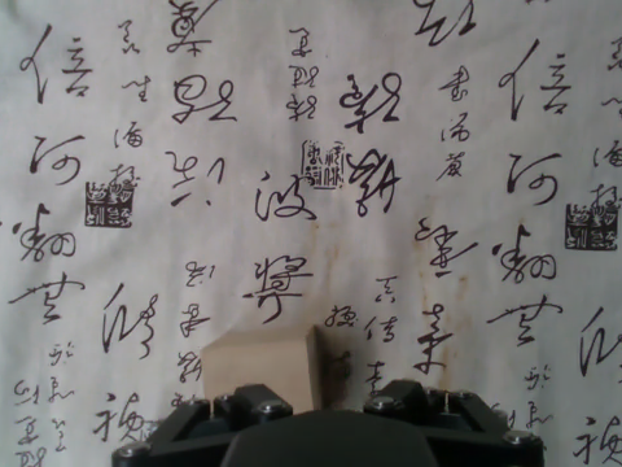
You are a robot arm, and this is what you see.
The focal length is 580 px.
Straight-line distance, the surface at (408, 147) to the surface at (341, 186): 50 mm.
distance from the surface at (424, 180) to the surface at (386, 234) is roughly 41 mm
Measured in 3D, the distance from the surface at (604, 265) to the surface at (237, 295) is 231 mm.
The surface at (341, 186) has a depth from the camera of 373 mm.
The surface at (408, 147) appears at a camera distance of 370 mm.
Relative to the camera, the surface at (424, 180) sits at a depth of 369 mm.
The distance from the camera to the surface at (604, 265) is 357 mm.
